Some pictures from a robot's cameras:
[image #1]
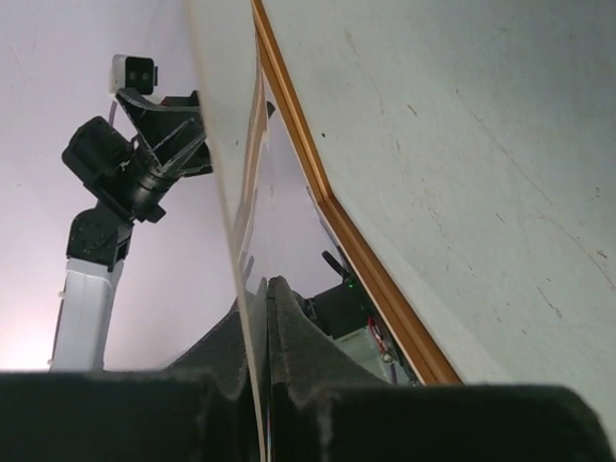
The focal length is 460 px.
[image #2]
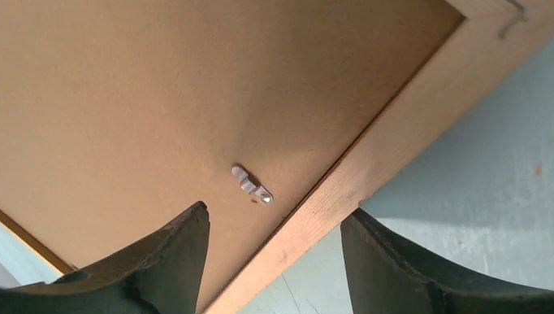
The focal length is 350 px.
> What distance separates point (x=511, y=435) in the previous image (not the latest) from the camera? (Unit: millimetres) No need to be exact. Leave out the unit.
32
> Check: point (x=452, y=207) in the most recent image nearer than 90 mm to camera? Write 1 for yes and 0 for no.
0
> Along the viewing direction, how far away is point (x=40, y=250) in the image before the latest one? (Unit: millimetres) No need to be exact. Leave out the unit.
797
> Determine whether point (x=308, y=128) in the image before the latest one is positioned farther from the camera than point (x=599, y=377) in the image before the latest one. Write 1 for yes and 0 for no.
1
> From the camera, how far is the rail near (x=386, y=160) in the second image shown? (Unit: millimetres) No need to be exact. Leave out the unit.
120
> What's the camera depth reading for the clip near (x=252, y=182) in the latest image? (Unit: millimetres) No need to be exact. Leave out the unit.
160
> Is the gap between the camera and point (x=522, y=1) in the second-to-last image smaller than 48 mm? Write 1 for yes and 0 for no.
0
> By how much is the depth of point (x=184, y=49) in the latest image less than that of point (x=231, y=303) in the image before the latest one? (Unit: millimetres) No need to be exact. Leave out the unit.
788
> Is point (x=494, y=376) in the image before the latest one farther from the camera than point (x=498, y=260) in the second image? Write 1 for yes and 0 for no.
1
